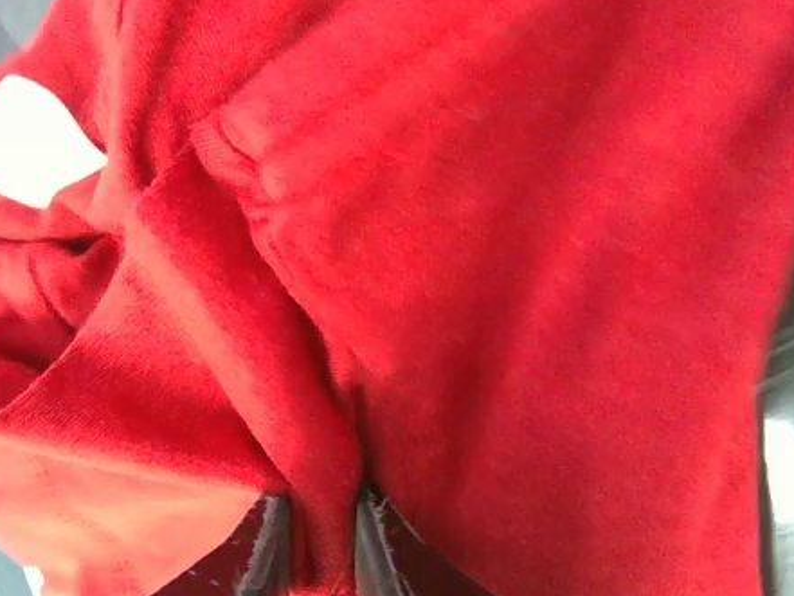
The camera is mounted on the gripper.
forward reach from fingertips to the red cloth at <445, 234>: 0.4 inches
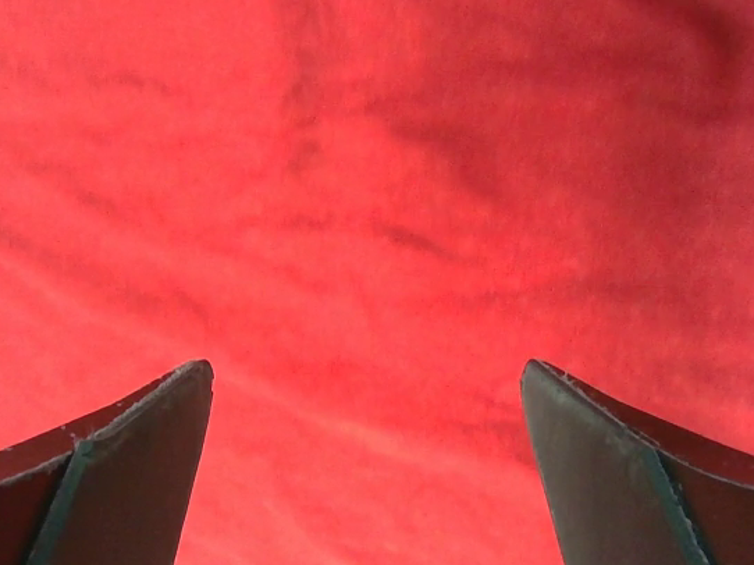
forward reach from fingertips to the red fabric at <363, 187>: 3.5 inches
